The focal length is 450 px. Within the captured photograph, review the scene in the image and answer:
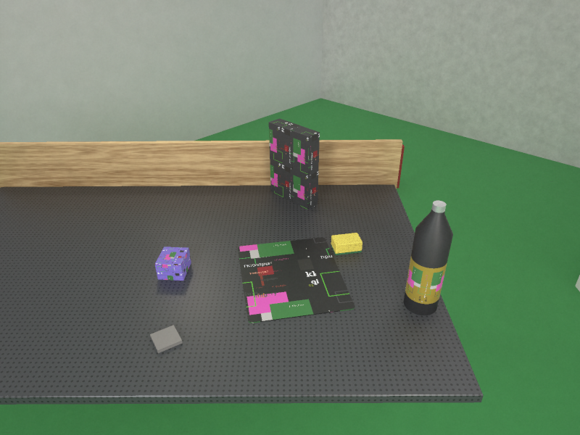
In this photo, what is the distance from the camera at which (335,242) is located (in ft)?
4.58

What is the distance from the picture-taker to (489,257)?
8.395 feet

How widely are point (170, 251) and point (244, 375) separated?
0.47 m

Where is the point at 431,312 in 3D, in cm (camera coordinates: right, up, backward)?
(37.0, -24.9, -117.9)

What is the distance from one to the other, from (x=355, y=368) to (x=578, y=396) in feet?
4.22

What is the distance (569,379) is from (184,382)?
164.1 centimetres

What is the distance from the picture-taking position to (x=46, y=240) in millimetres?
1486

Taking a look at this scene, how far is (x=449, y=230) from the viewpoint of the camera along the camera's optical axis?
41.94 inches

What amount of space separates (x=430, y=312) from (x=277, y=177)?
2.546 feet

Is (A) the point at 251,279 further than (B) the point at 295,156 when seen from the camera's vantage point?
No

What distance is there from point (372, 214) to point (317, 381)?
2.448 ft

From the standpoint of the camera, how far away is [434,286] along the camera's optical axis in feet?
3.70

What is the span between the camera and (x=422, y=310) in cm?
117.0

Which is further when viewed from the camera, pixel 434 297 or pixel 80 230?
pixel 80 230

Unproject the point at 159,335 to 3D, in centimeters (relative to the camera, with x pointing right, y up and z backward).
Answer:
(-32.1, -29.0, -111.3)

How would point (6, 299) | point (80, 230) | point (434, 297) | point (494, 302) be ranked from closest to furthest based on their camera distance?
point (434, 297) → point (6, 299) → point (80, 230) → point (494, 302)

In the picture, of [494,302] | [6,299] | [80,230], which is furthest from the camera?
[494,302]

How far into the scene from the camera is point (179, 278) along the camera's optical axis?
4.273 feet

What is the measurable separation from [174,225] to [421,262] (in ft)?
2.81

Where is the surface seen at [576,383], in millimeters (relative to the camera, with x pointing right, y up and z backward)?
(1160, -672, -1833)

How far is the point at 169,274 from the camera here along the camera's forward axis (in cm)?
129.7

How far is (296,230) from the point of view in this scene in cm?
152.3
